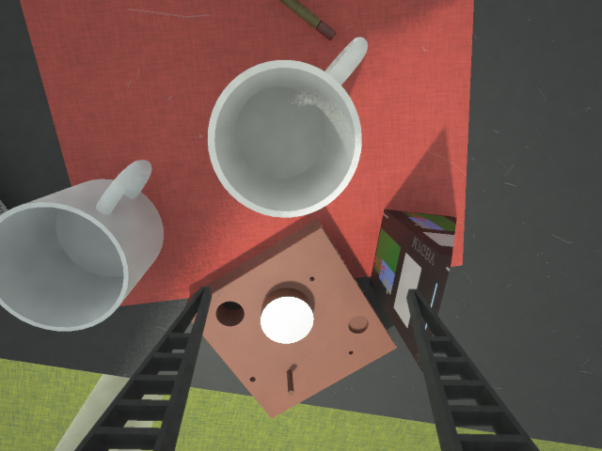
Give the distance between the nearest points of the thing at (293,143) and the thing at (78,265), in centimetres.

5.4 cm

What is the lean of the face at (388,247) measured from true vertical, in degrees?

0 deg

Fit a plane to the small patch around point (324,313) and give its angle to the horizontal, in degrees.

0 deg

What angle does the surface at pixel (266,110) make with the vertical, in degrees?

90 deg

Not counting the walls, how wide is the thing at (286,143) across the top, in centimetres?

7.7 cm

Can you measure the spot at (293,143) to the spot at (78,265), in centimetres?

21.1 cm

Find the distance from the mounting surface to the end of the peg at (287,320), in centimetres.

1.6 cm

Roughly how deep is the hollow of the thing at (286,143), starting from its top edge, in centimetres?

10.0 cm

